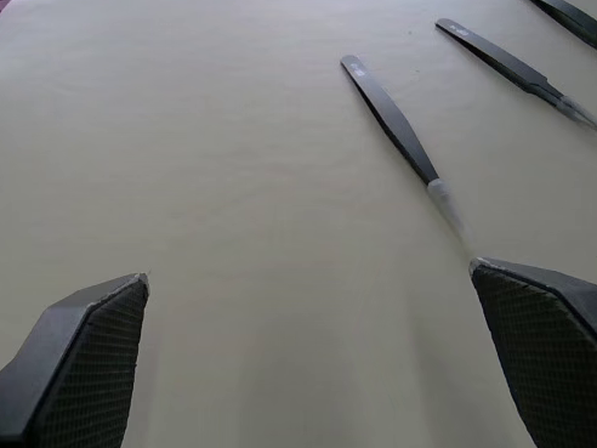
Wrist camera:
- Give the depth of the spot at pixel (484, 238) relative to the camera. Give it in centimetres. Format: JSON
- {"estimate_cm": 15.0}
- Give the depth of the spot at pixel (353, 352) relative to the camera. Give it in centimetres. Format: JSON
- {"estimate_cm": 12.4}
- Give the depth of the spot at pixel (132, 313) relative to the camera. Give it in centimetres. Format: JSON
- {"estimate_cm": 9.0}
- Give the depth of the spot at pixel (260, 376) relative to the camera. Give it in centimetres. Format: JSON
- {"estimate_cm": 12.0}
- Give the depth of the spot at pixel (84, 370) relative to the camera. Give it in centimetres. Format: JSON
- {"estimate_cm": 6.6}
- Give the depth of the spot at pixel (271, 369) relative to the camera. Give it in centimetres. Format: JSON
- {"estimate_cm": 12.1}
